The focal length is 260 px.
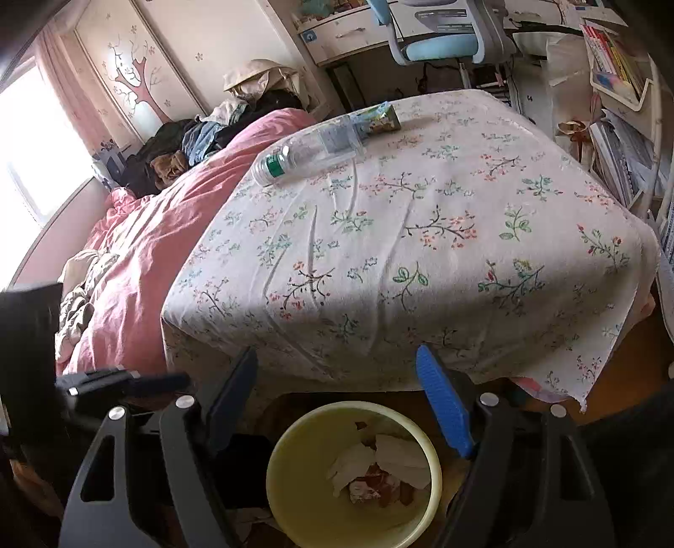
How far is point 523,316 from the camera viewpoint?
0.494 ft

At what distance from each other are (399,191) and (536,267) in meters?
0.151

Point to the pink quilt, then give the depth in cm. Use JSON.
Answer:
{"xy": [168, 235], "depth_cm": 39.7}

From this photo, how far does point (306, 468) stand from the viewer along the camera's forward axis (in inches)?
13.08

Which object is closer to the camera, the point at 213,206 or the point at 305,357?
the point at 305,357

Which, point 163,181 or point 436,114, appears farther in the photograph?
point 163,181

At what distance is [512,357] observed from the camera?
20.7cm

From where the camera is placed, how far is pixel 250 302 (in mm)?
220

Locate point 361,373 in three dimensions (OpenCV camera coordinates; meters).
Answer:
(0.031, 0.106, 0.289)

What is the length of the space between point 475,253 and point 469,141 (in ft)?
0.648

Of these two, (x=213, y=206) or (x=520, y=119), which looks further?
(x=213, y=206)

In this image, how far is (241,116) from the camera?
836 mm

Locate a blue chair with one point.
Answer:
(442,42)

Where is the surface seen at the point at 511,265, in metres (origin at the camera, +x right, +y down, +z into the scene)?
(0.110, -0.011, 0.134)

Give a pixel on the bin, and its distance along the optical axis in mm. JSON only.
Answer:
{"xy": [295, 476], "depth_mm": 308}

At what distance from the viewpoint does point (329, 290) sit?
18.8cm

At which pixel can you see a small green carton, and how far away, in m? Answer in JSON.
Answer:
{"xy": [378, 118], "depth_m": 0.330}

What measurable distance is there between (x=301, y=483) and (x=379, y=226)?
38.7cm

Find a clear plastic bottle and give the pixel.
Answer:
(307,158)

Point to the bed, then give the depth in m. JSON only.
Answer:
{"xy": [421, 235], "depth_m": 0.182}

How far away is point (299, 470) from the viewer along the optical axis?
0.318 metres

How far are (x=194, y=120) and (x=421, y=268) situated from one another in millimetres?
1424

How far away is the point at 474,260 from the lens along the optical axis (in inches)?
5.81
